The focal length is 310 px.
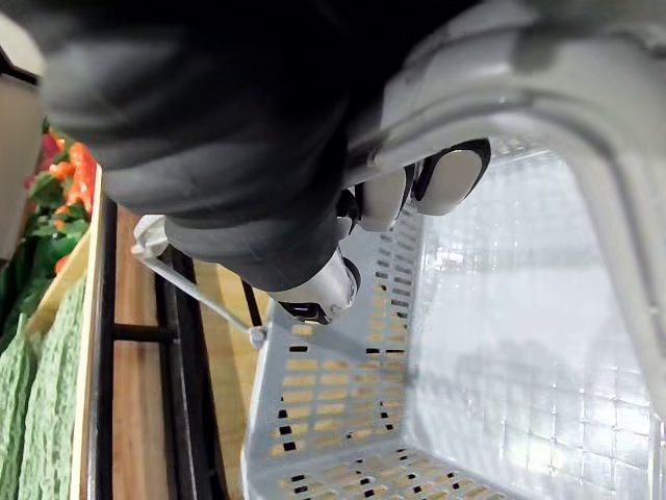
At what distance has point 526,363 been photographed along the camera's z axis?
0.264m

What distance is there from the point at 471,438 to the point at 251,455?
0.194 m

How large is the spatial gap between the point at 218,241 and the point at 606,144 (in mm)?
72

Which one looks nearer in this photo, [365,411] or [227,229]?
[227,229]

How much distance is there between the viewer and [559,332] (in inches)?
9.87

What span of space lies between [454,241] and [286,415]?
23.6 cm

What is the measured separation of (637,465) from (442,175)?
0.831 ft

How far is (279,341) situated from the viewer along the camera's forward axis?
0.256m

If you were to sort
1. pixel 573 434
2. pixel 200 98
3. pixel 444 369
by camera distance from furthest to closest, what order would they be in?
pixel 444 369 > pixel 573 434 > pixel 200 98

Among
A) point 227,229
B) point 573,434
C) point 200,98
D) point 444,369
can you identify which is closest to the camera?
point 200,98

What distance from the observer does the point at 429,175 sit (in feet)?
0.315

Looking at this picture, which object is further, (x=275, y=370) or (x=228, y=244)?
(x=275, y=370)

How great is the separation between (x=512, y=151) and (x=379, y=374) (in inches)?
9.81

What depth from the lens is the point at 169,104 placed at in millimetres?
45

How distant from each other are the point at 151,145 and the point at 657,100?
0.075 m

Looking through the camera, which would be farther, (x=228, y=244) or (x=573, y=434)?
(x=573, y=434)

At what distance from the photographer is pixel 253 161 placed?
0.179 feet

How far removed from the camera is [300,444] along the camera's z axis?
263 millimetres

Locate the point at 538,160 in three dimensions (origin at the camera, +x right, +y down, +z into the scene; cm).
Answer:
(18.8, -8.9, 27.6)

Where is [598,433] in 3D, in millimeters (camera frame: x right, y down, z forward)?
(193, 121, 218)

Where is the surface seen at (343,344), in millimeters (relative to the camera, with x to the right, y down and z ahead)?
(18, 77, 294)

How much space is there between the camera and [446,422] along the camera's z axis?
30.3cm

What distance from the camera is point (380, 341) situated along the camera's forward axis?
0.322m
